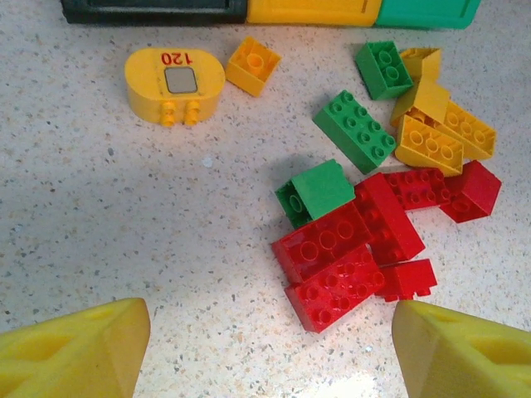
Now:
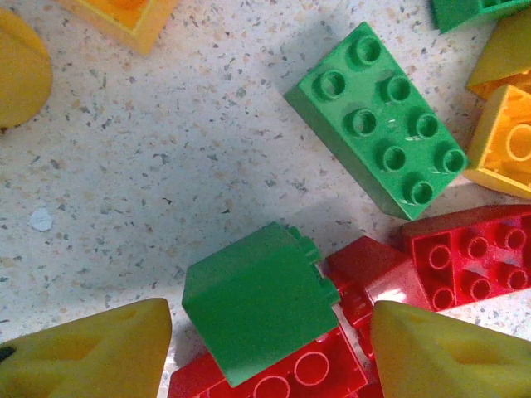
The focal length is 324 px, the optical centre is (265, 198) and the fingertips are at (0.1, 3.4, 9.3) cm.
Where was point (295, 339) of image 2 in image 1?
[339, 199]
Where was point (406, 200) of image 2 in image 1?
[373, 156]
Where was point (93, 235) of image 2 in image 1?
[230, 171]
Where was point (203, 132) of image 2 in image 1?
[279, 131]
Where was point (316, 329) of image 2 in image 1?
[347, 196]
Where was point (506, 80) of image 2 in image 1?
[403, 114]
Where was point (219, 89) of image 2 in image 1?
[285, 115]
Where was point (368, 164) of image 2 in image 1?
[355, 141]
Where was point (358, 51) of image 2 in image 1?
[344, 97]
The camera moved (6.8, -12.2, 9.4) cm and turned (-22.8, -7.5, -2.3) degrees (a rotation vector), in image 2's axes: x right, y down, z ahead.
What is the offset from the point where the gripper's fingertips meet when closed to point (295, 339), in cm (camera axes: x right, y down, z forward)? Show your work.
Match in image 1: (339, 199)
Lens distortion: small
With the camera's turn undone = (339, 199) rotated by (22.8, 7.5, 2.3) degrees = (397, 64)
Parallax in y = 64 - 339 = -275 px
Pixels from centre = 64 - 198 = -134 px
Depth = (focal length * move down - pixels from centre * move ahead) / parallax = (324 * (-12.2) - (-134) * 9.4) / (-275) = (-3952.8 - (-1259.6)) / (-275) = -2693.2 / (-275) = 9.8 cm
Right of the camera = (x - centre x) * depth / focal length = (295 - 265) * 9.8 / 324 = 0.9 cm
Down from the camera = (y - centre y) * depth / focal length = (339 - 198) * 9.8 / 324 = 4.3 cm
From the fingertips = (right, down, depth) - fingertips = (0.9, 4.3, 9.8) - (0.1, 3.4, 9.3) = (0.8, 0.9, 0.5) cm
Would closing now pinch that exact spot? yes
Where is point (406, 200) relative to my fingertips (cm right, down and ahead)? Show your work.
Match in image 1: (373, 156)
Lens distortion: small
With the camera's turn undone = (373, 156) rotated by (22.8, 7.5, 2.3) degrees = (449, 9)
Parallax in y = 9 - 200 = -191 px
Pixels from centre = 9 - 198 = -189 px
Depth = (focal length * move down - pixels from centre * move ahead) / parallax = (324 * (-12.2) - (-189) * 9.4) / (-191) = (-3952.8 - (-1776.6)) / (-191) = -2176.2 / (-191) = 11.4 cm
Right of the camera = (x - centre x) * depth / focal length = (406 - 265) * 11.4 / 324 = 5.0 cm
Down from the camera = (y - centre y) * depth / focal length = (200 - 198) * 11.4 / 324 = 0.1 cm
From the fingertips = (right, down, depth) - fingertips = (5.0, 0.1, 11.4) - (0.1, 3.4, 9.3) = (4.9, -3.3, 2.1) cm
Would closing now pinch that exact spot? no
